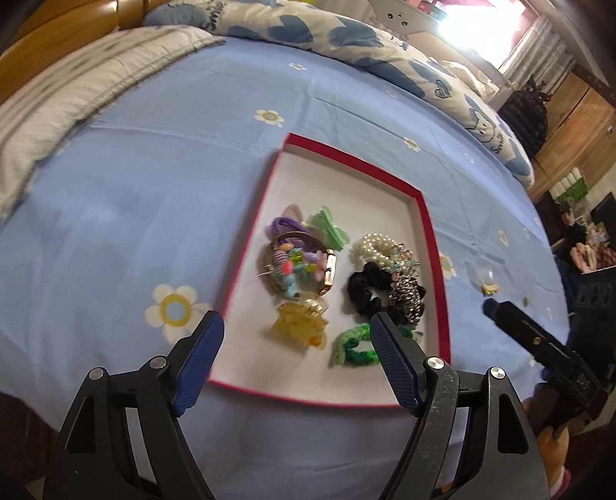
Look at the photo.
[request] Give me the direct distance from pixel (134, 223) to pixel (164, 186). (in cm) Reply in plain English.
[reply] Roughly 5.3 cm.
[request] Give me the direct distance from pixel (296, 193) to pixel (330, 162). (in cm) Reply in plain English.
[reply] Roughly 8.2 cm.
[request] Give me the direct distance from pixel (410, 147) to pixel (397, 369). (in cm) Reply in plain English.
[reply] Roughly 49.1 cm.
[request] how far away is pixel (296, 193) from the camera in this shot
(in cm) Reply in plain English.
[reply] About 26.2 cm from the camera.
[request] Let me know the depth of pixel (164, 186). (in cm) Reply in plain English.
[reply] 21.1 cm or so.
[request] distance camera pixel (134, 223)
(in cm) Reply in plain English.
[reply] That's 18.0 cm.
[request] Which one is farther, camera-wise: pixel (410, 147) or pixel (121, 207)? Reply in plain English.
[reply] I'd go with pixel (410, 147).
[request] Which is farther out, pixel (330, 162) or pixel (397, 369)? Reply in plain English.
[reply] Pixel (330, 162) is farther.
